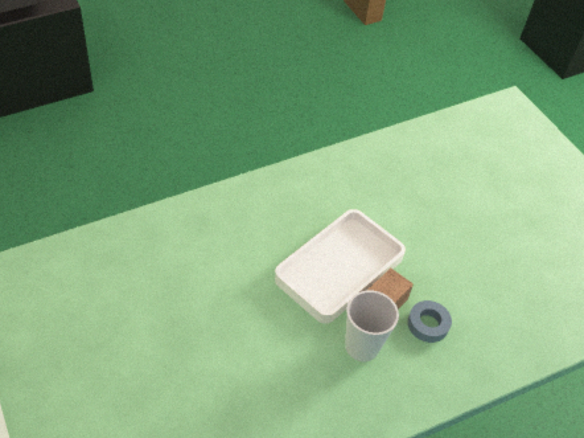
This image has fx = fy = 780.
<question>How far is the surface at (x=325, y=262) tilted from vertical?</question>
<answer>About 90 deg.</answer>
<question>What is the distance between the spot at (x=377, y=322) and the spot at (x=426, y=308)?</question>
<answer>About 90 millimetres.</answer>
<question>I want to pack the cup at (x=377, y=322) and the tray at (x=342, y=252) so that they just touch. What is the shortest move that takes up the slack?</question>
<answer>About 31 millimetres.</answer>
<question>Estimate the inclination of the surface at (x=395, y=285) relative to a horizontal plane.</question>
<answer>About 0 deg.</answer>
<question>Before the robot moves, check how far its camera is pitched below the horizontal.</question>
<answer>About 51 deg.</answer>
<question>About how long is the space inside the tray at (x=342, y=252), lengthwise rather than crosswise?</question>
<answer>About 180 millimetres.</answer>
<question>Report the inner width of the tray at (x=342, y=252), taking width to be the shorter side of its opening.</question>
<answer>About 105 millimetres.</answer>
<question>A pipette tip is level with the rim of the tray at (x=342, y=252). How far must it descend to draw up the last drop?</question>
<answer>About 19 millimetres.</answer>
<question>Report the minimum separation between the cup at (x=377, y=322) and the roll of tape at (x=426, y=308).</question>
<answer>About 52 millimetres.</answer>
